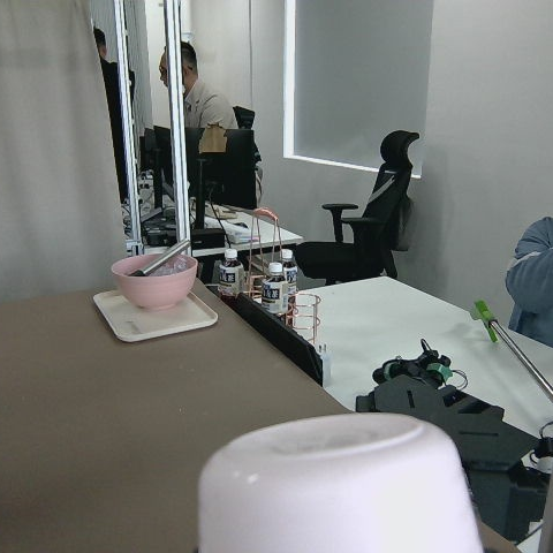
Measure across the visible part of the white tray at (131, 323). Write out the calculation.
Physical size ~ 25.4 cm
Edge pixels: (103, 315), (216, 317)
Apparent size = sqrt((216 - 103)**2 + (317 - 315)**2) = 113 px
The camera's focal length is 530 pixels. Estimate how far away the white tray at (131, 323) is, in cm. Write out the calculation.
Distance = focal length * physical size / apparent size = 530 * 25.4 / 113 = 119.1 cm
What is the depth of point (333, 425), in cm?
11.5
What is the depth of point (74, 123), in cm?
181.6
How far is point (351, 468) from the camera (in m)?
0.10
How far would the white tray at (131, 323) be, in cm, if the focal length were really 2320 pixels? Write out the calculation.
Distance = focal length * physical size / apparent size = 2320 * 25.4 / 113 = 521.5 cm
